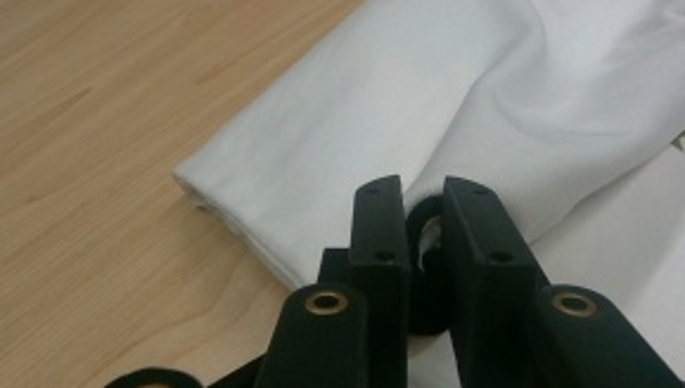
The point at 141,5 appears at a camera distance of 0.32 m.
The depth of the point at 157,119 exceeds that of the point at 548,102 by 0.08 m.
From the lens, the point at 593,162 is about 0.14 m away.
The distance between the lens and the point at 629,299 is 0.14 m.
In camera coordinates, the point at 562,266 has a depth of 0.15 m.
